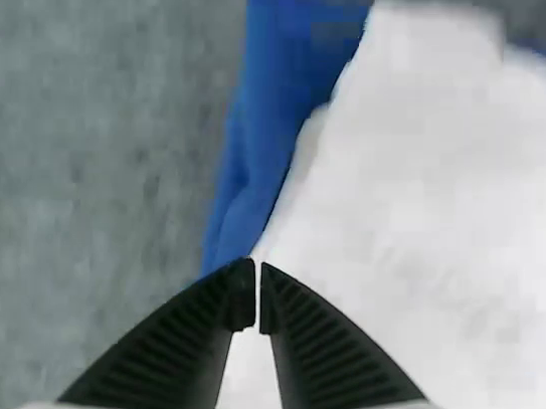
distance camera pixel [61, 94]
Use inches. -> ~7.3 inches
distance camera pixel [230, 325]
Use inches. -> ~4.6 inches
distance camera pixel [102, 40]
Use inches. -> ~7.1 inches
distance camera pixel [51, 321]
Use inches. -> ~8.0 inches
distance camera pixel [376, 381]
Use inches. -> ~3.4 inches
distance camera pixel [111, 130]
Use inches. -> ~7.4 inches
